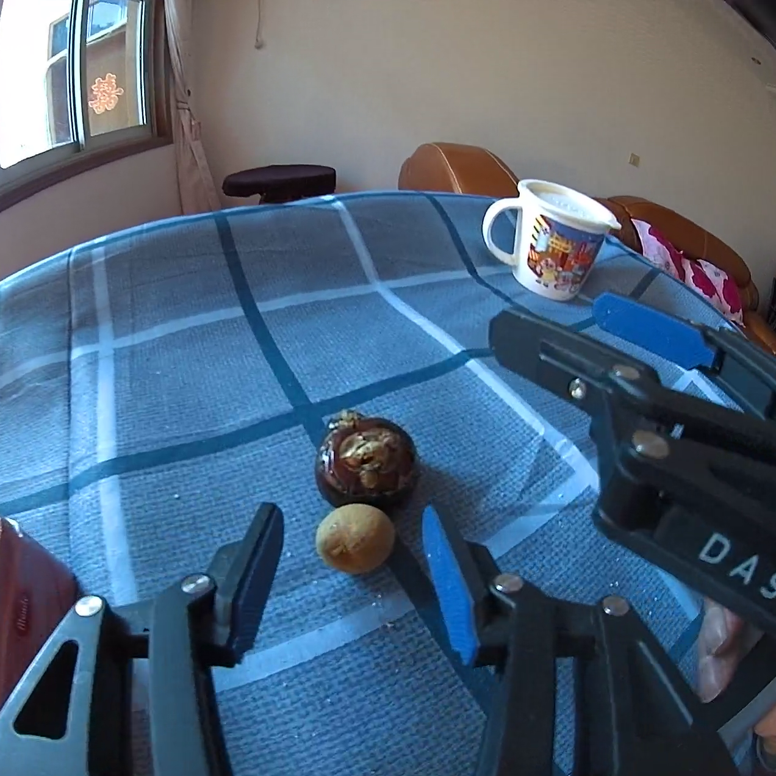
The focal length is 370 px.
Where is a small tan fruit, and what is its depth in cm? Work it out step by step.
Position in the image: (355, 538)
Edges: (316, 529), (392, 548)
Size in the image = √((392 - 316)² + (548 - 529)²) = 78 px
Real size ≈ 2.8 cm
Depth = focal length × real size / size in the image = 370 × 2.8 / 78 = 13.3 cm
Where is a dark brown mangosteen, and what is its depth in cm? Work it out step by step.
Position in the image: (367, 464)
Edges: (317, 452), (417, 477)
Size in the image = √((417 - 317)² + (477 - 452)²) = 103 px
Real size ≈ 4.0 cm
Depth = focal length × real size / size in the image = 370 × 4.0 / 103 = 14.4 cm
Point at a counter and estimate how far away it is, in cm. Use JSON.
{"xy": [180, 342], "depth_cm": 21.9}
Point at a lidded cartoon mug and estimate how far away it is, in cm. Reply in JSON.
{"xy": [552, 244], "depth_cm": 26.6}
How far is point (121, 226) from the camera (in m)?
1.330
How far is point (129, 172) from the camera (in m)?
1.253
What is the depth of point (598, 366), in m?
0.072
